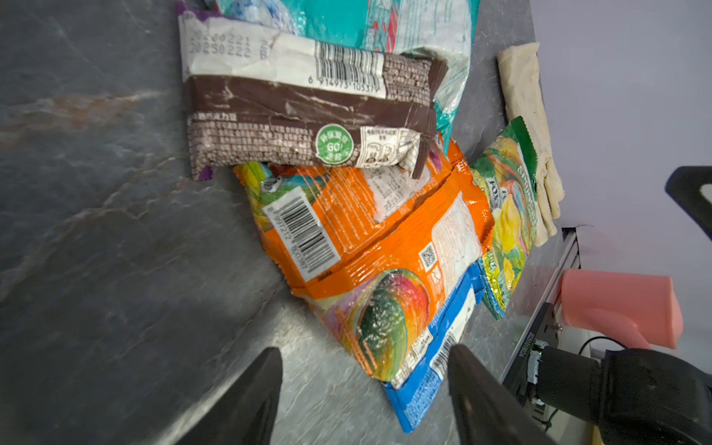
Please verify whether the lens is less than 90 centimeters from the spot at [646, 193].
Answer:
Yes
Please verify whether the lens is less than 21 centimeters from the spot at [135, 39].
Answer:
Yes
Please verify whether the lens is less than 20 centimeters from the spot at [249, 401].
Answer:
Yes
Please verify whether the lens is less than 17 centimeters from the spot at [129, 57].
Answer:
Yes
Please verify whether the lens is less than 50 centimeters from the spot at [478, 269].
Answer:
Yes
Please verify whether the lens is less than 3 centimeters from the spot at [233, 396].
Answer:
No
